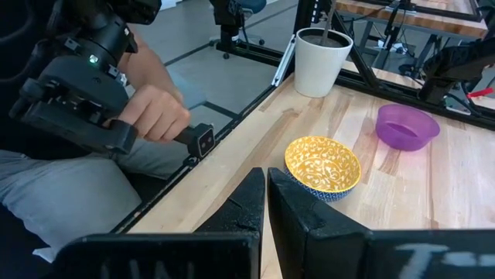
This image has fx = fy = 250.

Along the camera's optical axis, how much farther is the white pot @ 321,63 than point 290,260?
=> 0.500 m
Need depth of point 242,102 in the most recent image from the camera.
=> 2.076 m
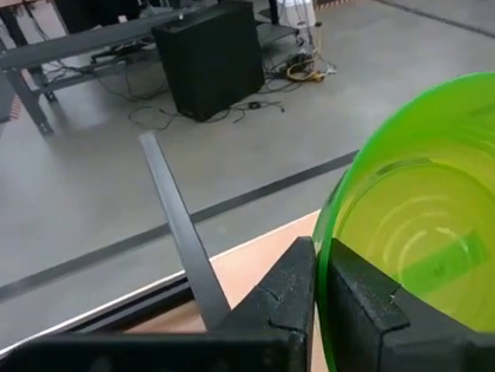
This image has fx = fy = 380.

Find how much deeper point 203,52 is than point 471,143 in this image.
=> 2.138 m
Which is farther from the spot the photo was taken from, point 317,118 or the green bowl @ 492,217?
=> point 317,118
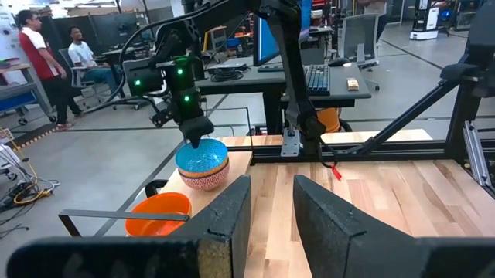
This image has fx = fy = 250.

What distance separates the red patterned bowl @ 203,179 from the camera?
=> 0.554 m
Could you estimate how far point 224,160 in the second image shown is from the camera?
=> 2.097 m
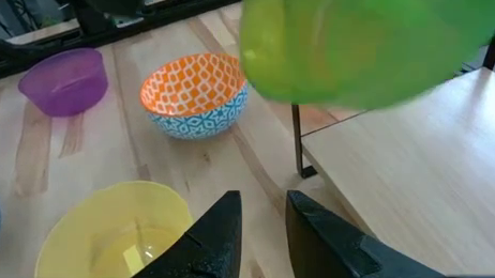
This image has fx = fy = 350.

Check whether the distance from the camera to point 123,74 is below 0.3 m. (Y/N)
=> N
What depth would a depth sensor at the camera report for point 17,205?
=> 0.355 m
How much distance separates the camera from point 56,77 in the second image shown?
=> 2.854 m
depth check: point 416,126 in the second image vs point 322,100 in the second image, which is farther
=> point 322,100 in the second image
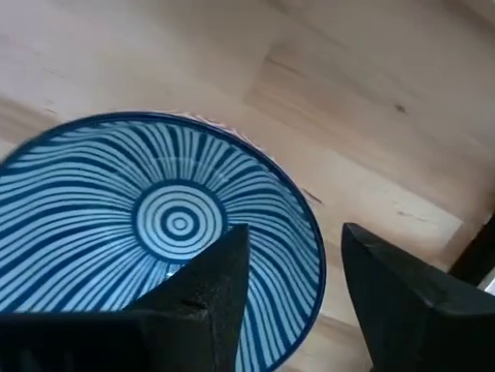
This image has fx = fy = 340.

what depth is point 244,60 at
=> 0.151 m
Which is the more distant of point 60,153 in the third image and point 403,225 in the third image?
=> point 60,153 in the third image
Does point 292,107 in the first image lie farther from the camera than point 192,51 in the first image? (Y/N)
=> N
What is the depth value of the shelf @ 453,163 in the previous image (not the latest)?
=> 0.259 m
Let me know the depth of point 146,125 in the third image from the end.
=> 3.669 m
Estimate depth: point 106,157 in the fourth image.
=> 0.392 m
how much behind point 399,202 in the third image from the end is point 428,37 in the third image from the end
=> 4.997 m
